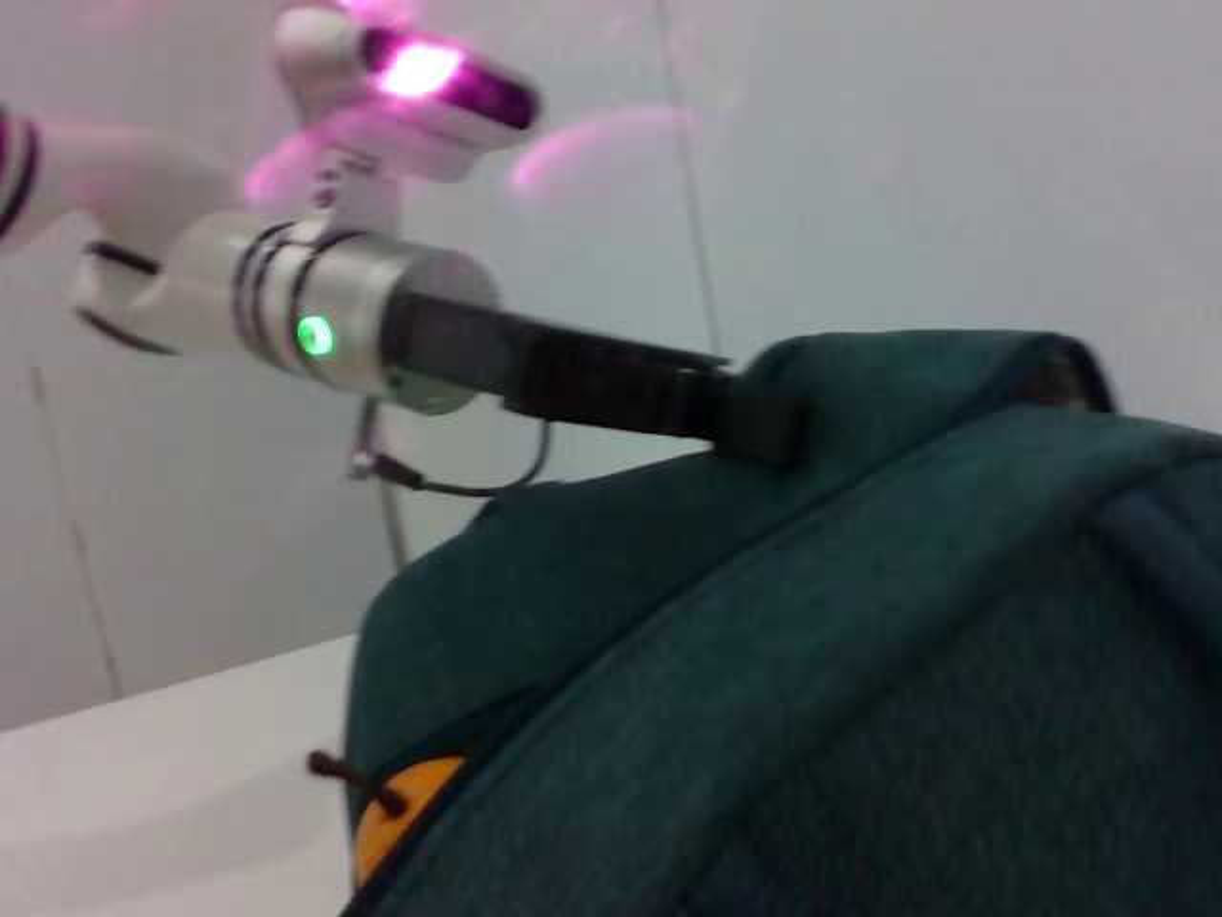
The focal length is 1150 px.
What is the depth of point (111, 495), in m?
1.19
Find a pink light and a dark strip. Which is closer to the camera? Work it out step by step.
Pink light: pixel (422, 67), depth ≈ 38.1 cm
Dark strip: pixel (20, 199), depth ≈ 42.9 cm
Depths: 38.1 < 42.9
Closer to the camera: pink light
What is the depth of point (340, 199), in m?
0.40
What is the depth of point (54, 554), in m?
1.18
